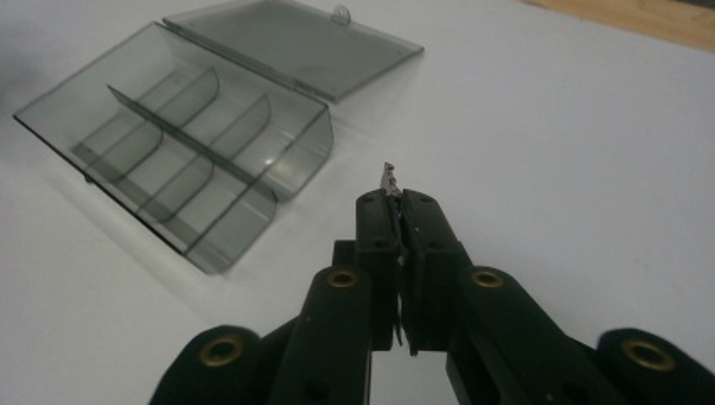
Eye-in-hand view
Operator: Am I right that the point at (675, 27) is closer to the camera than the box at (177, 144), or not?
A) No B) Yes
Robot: A
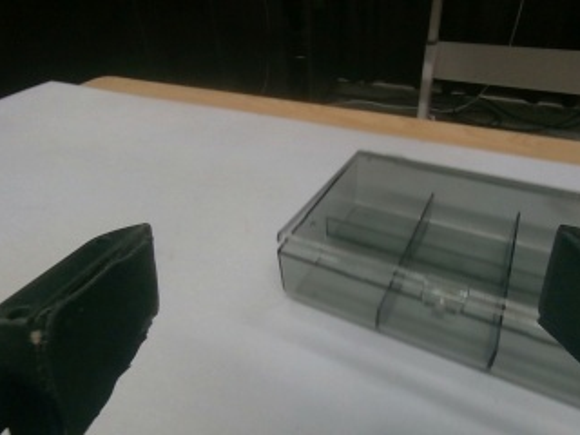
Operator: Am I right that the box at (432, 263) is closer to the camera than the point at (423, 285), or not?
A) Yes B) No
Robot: B
